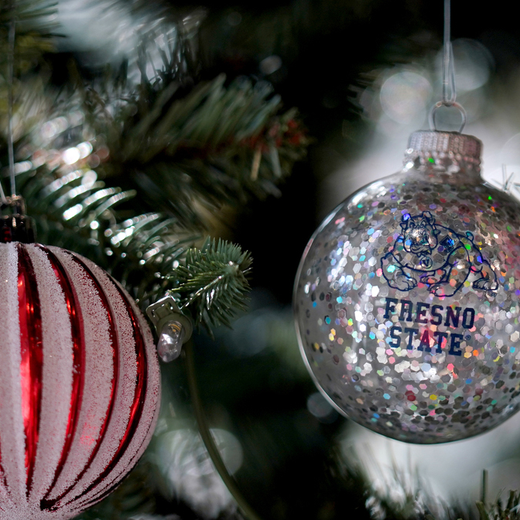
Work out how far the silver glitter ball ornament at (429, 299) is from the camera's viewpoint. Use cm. 27.1 cm.
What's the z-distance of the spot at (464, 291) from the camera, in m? 0.272 m.
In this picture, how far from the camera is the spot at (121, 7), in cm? 37.4 cm.
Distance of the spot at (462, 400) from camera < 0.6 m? Yes.
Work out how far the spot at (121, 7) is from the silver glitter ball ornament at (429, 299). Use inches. 7.4 in.
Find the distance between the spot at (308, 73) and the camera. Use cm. 37.7 cm.
